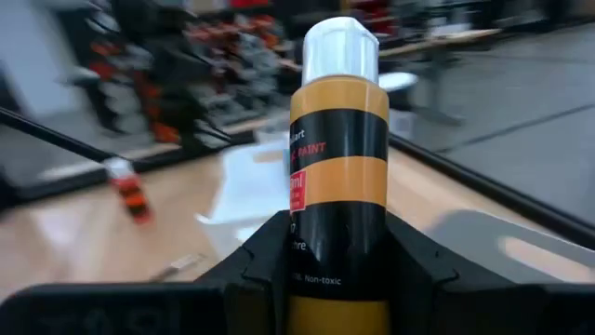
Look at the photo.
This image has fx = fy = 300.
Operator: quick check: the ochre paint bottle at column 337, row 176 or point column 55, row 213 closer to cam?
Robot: The ochre paint bottle at column 337, row 176.
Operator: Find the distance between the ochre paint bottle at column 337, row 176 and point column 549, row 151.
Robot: 280.7 centimetres.
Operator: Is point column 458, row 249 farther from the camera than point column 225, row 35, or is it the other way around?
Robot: Point column 225, row 35.
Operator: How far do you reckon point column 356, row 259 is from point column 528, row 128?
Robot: 320.6 centimetres.
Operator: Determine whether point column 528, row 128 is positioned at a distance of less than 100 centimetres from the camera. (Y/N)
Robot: N.
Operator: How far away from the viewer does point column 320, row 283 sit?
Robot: 7.8 centimetres.
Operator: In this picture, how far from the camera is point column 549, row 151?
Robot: 220.7 centimetres.
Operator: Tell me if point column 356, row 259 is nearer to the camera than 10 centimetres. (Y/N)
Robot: Y.
